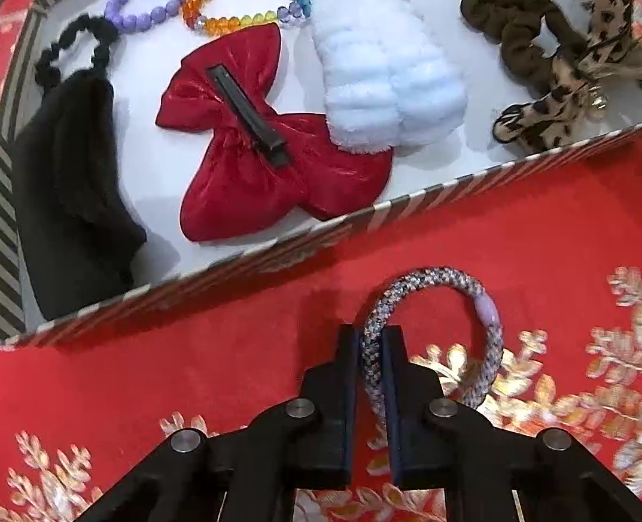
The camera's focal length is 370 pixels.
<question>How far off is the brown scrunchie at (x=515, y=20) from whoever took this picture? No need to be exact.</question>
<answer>about 13 cm</answer>
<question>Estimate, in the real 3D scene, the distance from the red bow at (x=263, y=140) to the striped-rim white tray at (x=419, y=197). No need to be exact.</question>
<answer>about 6 cm</answer>
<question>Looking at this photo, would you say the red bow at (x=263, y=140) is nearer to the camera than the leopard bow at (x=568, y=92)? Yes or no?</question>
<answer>no</answer>
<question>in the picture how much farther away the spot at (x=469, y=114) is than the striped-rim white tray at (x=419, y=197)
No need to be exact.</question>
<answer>about 4 cm</answer>
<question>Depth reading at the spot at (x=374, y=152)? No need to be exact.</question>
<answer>about 13 cm</answer>
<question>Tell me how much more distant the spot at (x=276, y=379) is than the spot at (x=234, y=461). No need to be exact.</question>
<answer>about 7 cm</answer>
